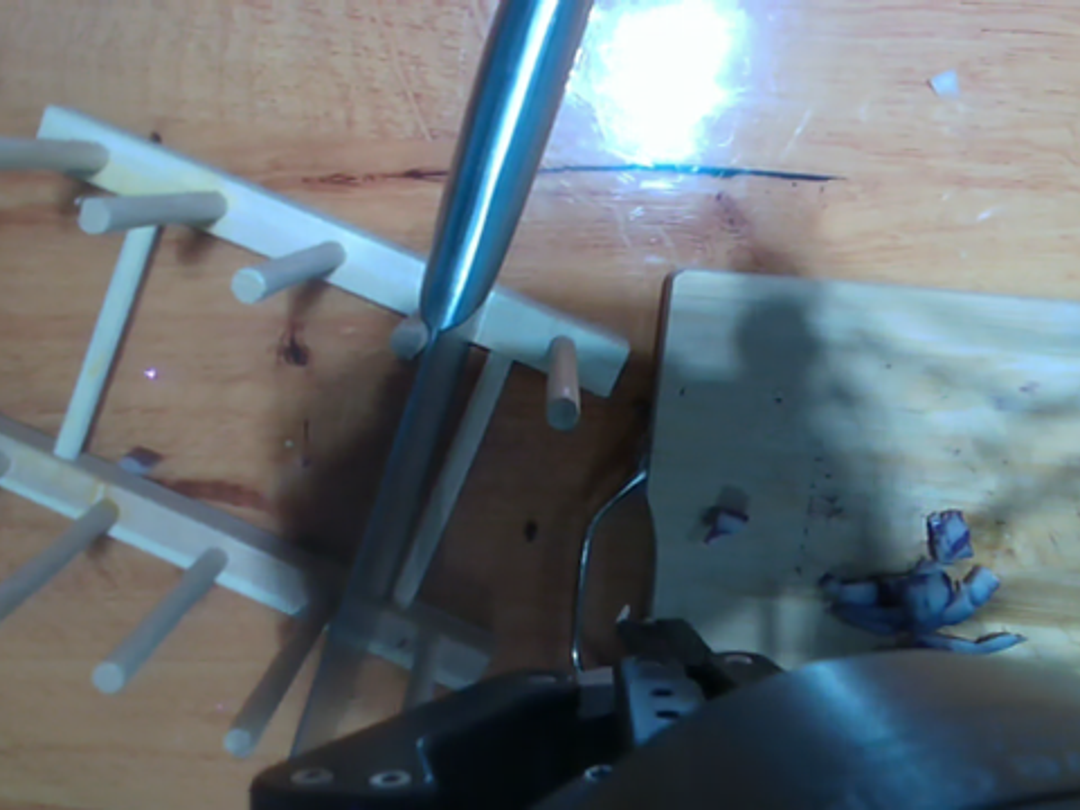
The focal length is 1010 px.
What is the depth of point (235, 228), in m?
0.344
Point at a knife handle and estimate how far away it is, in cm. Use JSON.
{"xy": [505, 136], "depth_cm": 24.9}
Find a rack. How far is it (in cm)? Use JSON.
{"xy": [176, 518], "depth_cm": 36.6}
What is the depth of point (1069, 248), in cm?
34.5
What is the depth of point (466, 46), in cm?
34.4
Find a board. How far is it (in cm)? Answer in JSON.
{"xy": [966, 428], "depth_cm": 34.1}
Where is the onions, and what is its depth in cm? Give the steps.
Location: (919, 595)
Edge pixels: (874, 634), (990, 570)
Size in the image = √((990 - 874)² + (634 - 570)²) = 132 px
Real size ≈ 4.4 cm
Depth = focal length · real size / size in the image = 1010 · 4.4 / 132 = 33.7 cm
